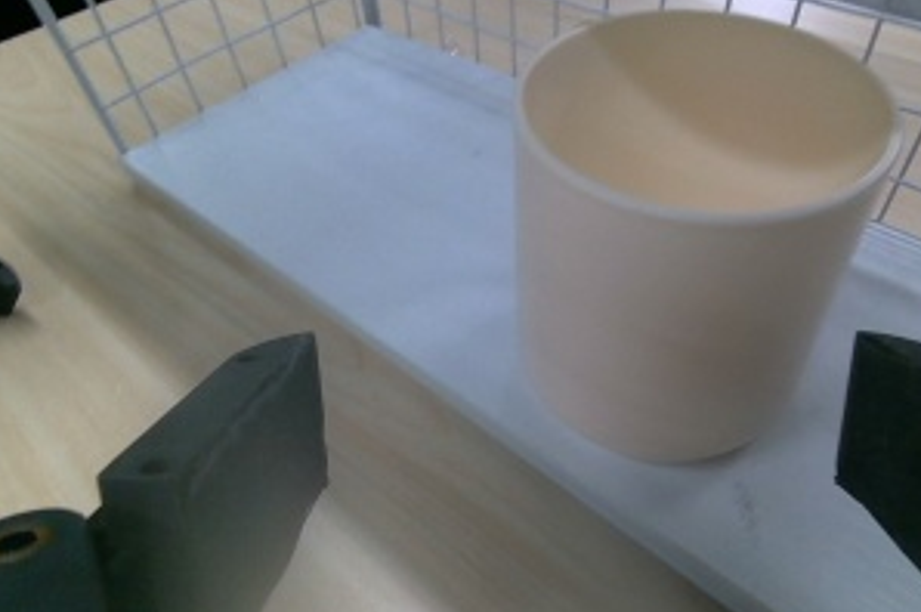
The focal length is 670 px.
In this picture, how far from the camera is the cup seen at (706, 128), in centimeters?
18.3 cm.
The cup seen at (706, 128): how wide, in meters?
0.072 m.
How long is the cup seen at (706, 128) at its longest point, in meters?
0.114 m.
